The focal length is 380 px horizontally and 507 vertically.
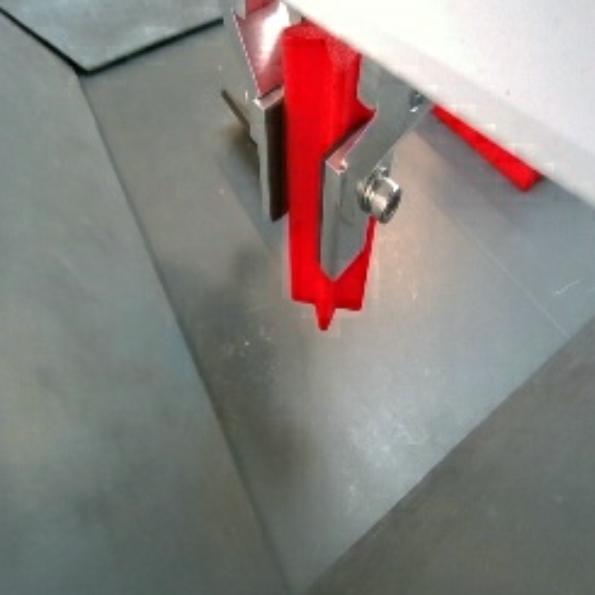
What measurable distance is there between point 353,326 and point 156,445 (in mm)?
158

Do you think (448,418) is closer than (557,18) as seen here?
No

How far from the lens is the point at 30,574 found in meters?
0.144

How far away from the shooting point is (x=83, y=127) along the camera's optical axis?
1.282ft

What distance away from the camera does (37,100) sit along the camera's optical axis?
1.198 ft

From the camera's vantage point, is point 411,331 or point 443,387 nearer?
point 443,387

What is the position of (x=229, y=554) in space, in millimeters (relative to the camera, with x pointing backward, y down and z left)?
(-202, 104, 36)

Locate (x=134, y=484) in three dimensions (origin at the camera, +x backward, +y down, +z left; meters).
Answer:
(-0.191, 0.072, 0.083)

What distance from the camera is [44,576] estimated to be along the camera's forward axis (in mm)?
146

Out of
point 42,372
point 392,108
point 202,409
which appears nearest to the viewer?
point 392,108

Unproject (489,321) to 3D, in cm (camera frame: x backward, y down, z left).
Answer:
(-29.8, 1.4, -15.1)

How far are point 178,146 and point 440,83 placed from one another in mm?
388

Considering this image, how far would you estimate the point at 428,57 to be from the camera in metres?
0.061

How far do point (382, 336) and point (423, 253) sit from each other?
3.00 inches

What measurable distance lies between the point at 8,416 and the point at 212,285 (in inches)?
6.60

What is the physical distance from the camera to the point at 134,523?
0.180 meters

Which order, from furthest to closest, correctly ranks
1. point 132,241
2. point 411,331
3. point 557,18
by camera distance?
point 132,241, point 411,331, point 557,18

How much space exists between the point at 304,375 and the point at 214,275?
105 millimetres

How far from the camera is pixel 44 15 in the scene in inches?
17.86

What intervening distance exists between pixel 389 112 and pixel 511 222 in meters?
0.301

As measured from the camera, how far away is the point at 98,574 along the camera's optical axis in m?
0.157

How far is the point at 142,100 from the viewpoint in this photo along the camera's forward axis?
1.463 feet

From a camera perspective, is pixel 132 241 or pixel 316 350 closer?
pixel 316 350
